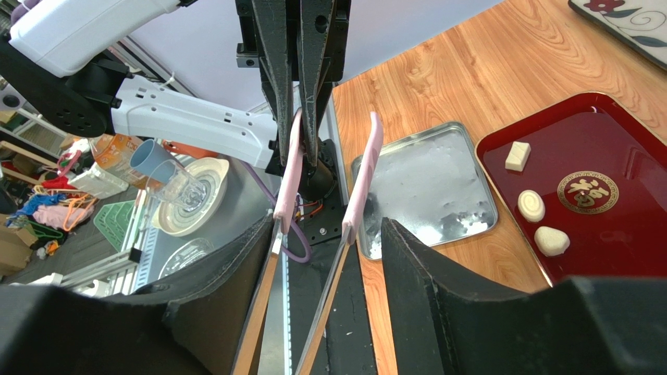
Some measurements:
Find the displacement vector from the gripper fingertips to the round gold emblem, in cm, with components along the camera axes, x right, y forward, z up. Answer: 29.4, 22.9, 1.4
